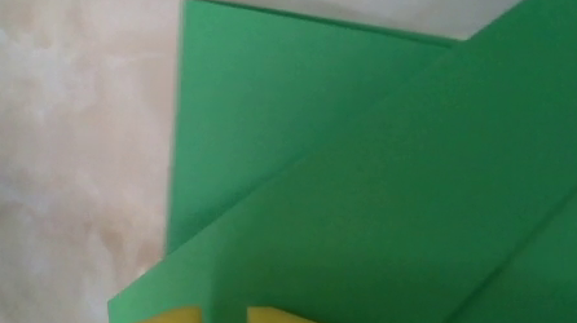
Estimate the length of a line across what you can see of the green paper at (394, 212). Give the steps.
True size ≈ 3.0 cm
Edge pixels: (338, 136), (460, 302)
Size in pixels = sqrt((460 - 338)^2 + (302 - 136)^2) = 206 px
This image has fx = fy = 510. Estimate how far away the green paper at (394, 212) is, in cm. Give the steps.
Distance from the camera = focal length * true size / size in pixels = 510 * 3.0 / 206 = 7.4 cm
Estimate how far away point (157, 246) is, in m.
0.13
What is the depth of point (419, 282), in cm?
7.6
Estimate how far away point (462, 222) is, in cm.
7.1
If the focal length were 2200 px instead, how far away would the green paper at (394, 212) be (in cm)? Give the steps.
Distance from the camera = focal length * true size / size in pixels = 2200 * 3.0 / 206 = 32.0 cm
